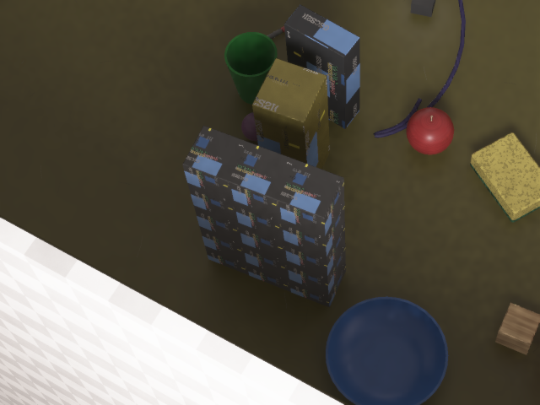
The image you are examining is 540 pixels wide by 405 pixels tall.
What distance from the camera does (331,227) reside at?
4.569ft

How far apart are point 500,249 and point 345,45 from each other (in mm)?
335

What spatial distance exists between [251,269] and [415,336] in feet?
0.736

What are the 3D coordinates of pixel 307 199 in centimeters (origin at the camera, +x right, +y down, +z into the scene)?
(4.1, -0.3, 134.8)

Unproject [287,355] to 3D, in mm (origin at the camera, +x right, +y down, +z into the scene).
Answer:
(22, 193, 1556)

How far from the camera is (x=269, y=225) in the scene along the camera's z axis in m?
1.424

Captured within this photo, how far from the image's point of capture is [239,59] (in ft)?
5.560

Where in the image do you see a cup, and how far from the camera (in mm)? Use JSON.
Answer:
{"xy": [250, 61], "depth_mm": 1709}

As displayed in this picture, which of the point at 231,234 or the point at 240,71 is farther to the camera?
the point at 240,71

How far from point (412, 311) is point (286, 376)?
0.516m

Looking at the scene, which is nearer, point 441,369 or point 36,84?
point 441,369

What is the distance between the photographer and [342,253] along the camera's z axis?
1.524 m

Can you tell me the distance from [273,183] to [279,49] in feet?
1.453

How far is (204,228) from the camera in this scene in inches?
60.03

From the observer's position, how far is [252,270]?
1583 mm

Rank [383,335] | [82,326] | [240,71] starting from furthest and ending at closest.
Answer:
[240,71] → [383,335] → [82,326]

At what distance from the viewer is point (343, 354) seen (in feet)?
5.051

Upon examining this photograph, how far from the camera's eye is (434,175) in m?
1.653
